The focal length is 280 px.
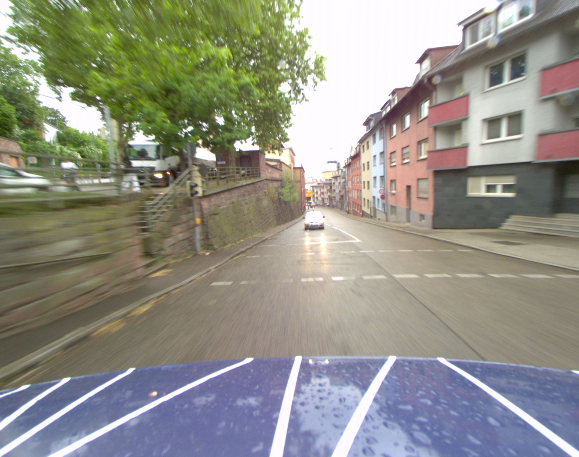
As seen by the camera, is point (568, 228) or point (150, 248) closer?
point (150, 248)

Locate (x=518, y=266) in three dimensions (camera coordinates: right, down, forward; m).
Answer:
(6.29, 1.04, 7.45)

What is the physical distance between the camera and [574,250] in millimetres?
8514

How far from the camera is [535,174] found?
12.2m

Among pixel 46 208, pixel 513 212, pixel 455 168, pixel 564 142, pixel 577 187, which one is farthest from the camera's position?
pixel 455 168

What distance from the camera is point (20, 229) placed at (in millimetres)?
3991

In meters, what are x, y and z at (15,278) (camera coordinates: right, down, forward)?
(-3.58, 0.64, 3.80)

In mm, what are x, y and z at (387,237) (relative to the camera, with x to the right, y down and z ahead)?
(5384, 466, 15107)

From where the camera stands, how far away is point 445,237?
13.6 m

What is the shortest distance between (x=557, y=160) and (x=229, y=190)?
14950mm

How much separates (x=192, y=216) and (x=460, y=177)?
14.7 m

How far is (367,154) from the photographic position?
40731 mm

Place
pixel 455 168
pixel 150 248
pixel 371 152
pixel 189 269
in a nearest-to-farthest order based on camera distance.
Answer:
pixel 150 248
pixel 189 269
pixel 455 168
pixel 371 152

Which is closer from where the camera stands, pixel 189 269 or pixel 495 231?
pixel 189 269

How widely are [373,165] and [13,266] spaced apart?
3703 cm

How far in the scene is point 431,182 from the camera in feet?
59.6

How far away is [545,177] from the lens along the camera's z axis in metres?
11.9

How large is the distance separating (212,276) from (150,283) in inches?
61.7

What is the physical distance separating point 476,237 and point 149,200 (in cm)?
1471

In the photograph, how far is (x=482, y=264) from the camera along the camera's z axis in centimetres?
777

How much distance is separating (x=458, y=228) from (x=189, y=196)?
15007 millimetres

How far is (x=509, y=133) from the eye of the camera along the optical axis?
518 inches

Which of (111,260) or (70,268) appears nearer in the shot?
(70,268)
